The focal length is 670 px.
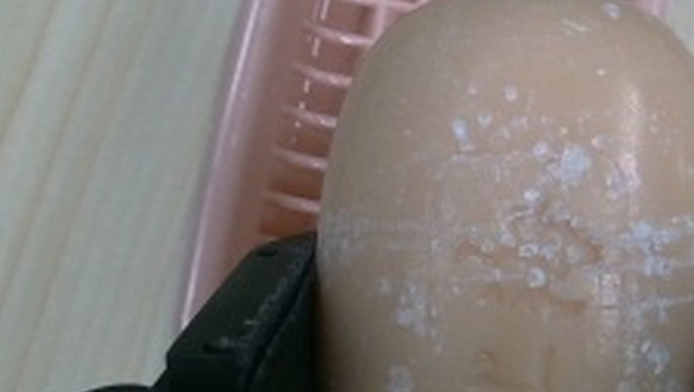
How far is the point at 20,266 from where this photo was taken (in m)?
0.186

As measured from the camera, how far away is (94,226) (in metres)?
0.183

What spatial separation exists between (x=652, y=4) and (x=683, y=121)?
6.6 cm

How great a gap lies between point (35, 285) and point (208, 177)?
0.069m

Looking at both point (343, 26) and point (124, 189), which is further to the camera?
point (124, 189)

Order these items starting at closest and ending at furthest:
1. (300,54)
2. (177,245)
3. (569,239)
1. (569,239)
2. (300,54)
3. (177,245)

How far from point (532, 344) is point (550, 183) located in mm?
18

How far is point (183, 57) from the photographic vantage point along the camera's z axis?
0.600 feet

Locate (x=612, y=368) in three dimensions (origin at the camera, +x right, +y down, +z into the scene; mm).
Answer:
(29, 19, 69)

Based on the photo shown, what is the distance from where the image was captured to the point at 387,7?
160 mm

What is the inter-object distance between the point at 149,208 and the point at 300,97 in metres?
0.052

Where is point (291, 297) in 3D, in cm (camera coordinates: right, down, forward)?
(-0.6, 1.2, 8.1)

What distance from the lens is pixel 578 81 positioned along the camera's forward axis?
74 mm

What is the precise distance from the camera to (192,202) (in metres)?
0.178

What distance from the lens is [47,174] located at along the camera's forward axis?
18.7 centimetres

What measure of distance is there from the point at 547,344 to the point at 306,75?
103mm

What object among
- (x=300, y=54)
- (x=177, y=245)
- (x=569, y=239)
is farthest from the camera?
(x=177, y=245)

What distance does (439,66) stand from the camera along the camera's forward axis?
7.9cm

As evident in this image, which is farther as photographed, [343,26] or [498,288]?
[343,26]

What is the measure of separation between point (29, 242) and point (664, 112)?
0.164 meters

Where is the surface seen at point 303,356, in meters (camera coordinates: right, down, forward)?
(-0.005, 0.020, 0.083)

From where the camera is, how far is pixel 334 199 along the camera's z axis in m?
0.084

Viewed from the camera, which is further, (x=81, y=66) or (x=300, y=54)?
(x=81, y=66)
